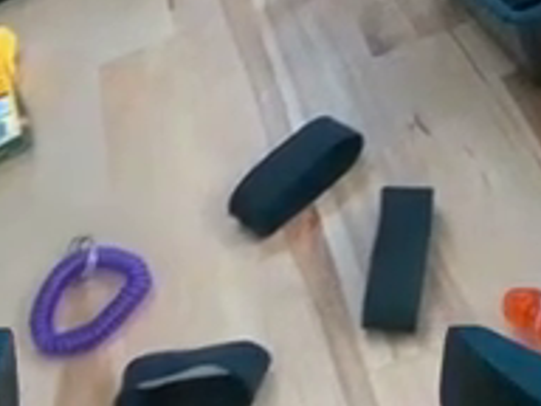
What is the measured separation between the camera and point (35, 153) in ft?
1.485

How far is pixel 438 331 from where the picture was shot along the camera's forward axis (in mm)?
322

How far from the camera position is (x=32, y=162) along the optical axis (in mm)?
449

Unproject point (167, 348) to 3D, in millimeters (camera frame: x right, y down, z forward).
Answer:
(-41, 56, 351)

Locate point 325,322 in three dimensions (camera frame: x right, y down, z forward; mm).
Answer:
(19, 43, 338)

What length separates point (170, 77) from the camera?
0.457m

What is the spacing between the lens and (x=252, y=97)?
1.406 ft

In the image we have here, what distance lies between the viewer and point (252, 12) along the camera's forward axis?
0.470 meters

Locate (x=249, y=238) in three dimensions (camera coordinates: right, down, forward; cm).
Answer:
(-1.0, 1.4, 37.4)

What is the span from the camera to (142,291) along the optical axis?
369mm

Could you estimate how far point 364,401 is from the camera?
31.4 cm

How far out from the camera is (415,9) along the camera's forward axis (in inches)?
16.96
